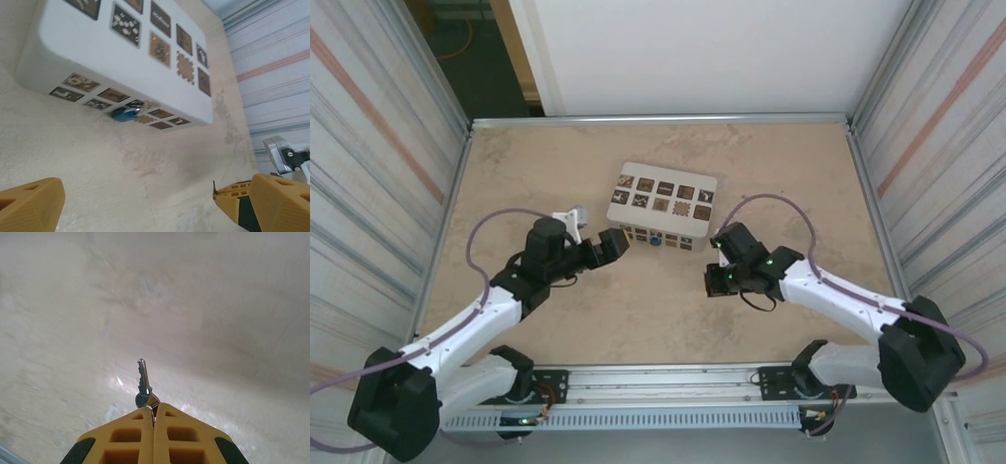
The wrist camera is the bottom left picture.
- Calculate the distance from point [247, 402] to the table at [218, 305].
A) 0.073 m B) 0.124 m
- A
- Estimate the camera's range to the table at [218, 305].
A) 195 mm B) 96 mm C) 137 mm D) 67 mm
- C
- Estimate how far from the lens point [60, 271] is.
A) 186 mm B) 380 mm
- A
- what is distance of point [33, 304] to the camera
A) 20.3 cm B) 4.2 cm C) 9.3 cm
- A
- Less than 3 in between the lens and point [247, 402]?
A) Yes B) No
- B
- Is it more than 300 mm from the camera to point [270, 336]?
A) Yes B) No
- B
